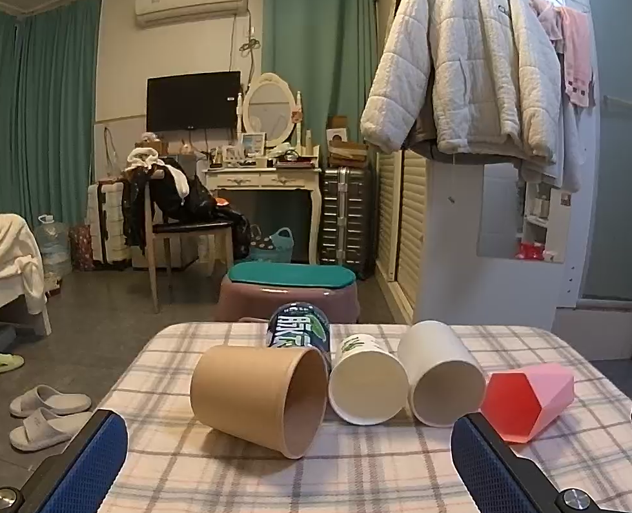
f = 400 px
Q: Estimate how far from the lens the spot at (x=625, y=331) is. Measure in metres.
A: 1.423 m
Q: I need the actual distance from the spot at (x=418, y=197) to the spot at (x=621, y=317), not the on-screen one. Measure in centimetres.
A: 111.3 cm
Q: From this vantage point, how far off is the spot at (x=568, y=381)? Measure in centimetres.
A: 31.0 cm
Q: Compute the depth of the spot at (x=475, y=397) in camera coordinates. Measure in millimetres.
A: 318 mm
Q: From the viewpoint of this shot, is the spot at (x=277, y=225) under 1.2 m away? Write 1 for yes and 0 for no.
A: 0
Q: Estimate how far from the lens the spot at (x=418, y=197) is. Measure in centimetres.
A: 162.5 cm
